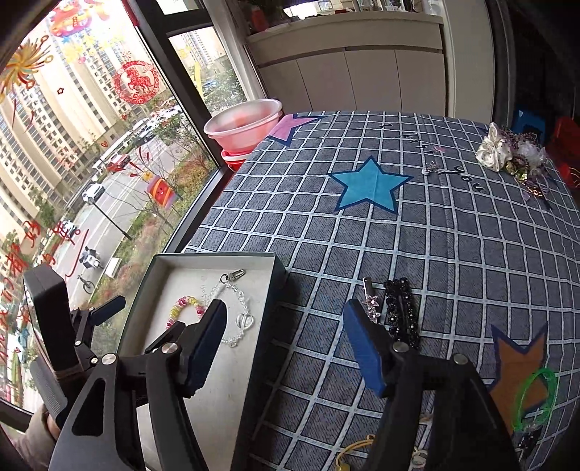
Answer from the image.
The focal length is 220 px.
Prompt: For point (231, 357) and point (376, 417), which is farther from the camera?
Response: Point (231, 357) is further away.

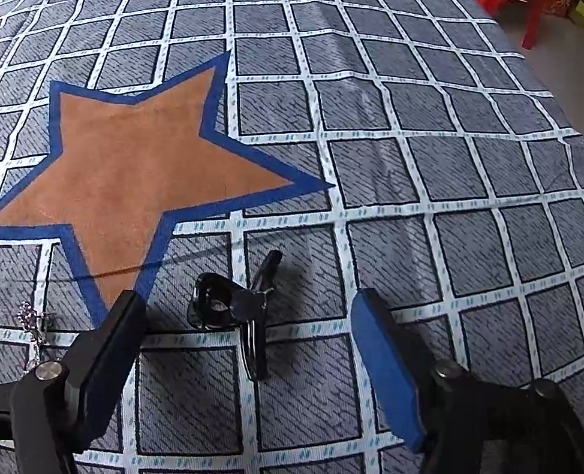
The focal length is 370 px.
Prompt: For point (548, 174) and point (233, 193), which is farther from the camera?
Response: Point (548, 174) is further away.

